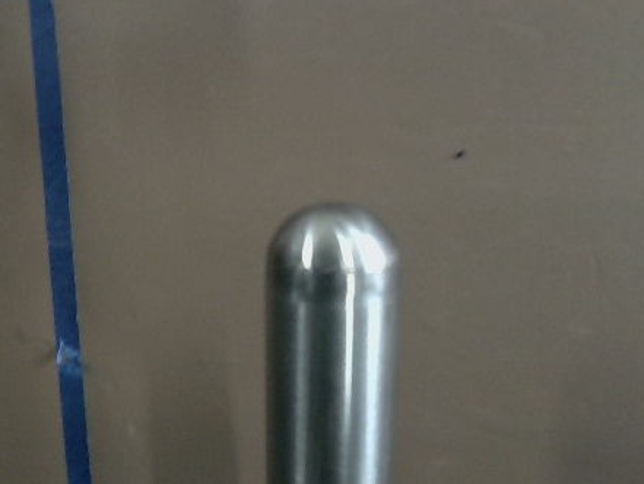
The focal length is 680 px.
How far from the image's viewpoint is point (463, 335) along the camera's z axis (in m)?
0.214

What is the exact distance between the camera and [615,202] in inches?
7.91

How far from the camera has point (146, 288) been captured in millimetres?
230

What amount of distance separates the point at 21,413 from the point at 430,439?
0.147m

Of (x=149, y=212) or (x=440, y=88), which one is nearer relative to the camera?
(x=440, y=88)

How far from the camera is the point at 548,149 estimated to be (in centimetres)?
20.2

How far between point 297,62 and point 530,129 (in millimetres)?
73

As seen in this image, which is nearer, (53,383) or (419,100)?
(419,100)

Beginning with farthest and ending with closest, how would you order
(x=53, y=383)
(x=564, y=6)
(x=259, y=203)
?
(x=53, y=383)
(x=259, y=203)
(x=564, y=6)

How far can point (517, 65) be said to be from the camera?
0.200m

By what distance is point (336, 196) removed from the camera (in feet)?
0.701

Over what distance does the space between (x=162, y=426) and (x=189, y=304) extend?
4.5cm

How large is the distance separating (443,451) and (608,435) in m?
0.048

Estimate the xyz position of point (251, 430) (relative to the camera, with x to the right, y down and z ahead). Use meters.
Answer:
(-0.024, 0.063, 0.230)

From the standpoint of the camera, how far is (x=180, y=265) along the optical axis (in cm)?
22.7

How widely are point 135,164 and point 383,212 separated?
0.085m

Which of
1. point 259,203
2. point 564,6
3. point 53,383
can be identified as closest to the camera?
point 564,6

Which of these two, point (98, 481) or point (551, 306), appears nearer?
point (551, 306)

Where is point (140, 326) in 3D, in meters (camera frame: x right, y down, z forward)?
(-0.063, 0.029, 0.233)

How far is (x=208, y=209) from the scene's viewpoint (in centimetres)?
22.2

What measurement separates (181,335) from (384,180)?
86 millimetres

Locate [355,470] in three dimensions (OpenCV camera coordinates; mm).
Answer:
(8, 58, 177)

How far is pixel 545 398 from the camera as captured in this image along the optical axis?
0.696 ft
